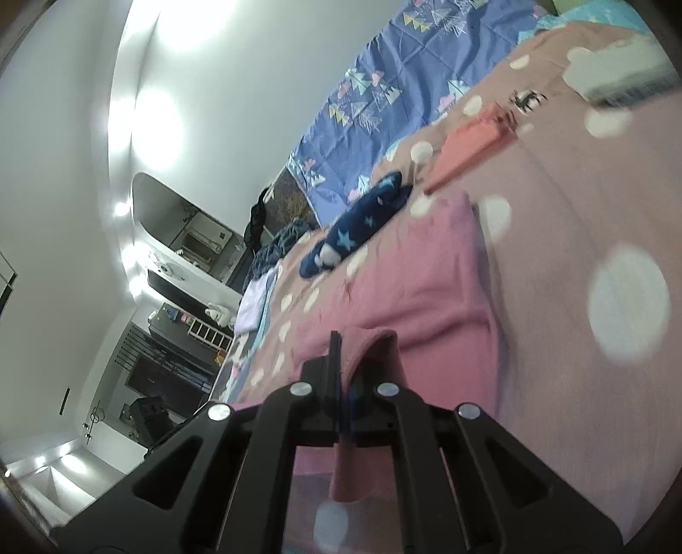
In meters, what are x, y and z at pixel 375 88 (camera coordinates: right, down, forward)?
(0.143, -0.763, 0.895)

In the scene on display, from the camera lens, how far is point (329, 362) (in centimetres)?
9.7

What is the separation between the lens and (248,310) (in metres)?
1.167

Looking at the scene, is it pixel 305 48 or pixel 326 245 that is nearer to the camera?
pixel 326 245

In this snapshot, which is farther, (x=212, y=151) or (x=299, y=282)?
(x=212, y=151)

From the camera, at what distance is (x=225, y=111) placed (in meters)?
1.307

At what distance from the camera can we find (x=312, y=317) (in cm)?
57.9

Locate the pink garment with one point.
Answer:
(426,281)

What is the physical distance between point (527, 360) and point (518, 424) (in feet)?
0.149

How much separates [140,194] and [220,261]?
1793 millimetres

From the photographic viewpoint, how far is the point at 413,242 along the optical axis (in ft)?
1.157

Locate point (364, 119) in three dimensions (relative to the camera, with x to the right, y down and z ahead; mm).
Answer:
(99, -655, 1000)

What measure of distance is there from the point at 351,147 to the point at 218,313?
9.836 feet

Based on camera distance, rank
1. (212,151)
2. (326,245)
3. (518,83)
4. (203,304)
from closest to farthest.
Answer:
1. (518,83)
2. (326,245)
3. (212,151)
4. (203,304)

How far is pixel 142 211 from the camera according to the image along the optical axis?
2.623 m

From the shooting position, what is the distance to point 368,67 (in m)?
0.857

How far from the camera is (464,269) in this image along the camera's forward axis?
0.228 m

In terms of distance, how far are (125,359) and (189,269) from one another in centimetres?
268.4
